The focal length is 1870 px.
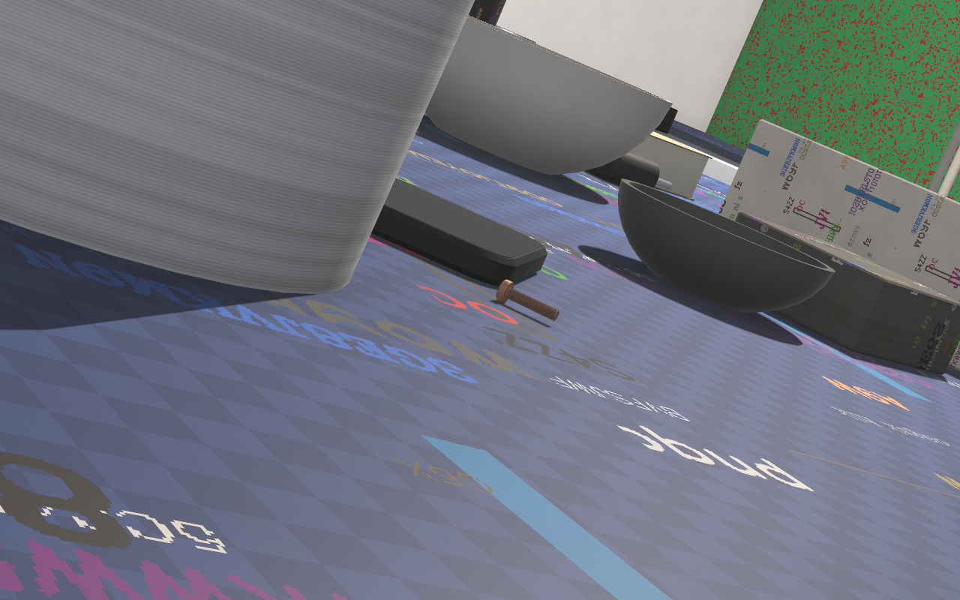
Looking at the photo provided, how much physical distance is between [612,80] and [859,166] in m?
0.126

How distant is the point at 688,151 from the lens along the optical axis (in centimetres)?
123.7

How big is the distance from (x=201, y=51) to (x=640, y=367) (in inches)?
6.68

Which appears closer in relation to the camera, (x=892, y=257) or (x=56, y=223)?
(x=56, y=223)

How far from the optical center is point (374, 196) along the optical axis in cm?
38.3

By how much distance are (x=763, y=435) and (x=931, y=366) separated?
0.347 metres

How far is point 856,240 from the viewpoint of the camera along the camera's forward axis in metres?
0.847

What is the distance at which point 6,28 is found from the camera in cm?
31.4

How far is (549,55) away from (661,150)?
0.342 metres

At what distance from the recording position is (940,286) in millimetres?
832

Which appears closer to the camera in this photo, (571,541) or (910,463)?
(571,541)

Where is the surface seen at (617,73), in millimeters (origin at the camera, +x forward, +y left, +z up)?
(3823, -281, 464)

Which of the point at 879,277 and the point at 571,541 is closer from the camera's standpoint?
the point at 571,541

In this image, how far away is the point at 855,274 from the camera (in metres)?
0.716

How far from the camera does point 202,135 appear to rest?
1.091 feet

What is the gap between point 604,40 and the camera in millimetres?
3777

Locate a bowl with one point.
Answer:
(715, 253)

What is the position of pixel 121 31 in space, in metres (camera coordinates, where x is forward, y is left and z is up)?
(0.319, 0.061, 0.046)
